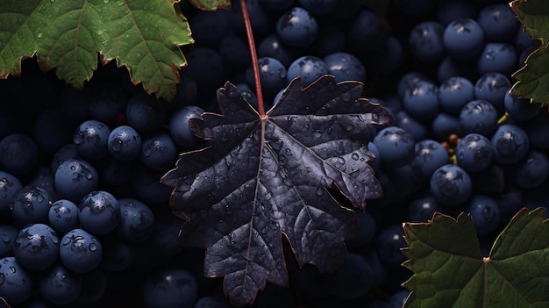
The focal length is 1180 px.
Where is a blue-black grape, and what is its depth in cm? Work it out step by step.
Pixel: (36, 247)
Opposite edges: (27, 268), (46, 225)
Apparent size = √((46 - 27)² + (268 - 225)²) = 47 px
Real size ≈ 1.6 cm
Depth = focal length × real size / apparent size = 1180 × 1.6 / 47 = 40.2 cm
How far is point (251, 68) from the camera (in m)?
0.440
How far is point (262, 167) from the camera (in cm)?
42.3
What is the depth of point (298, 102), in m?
0.424
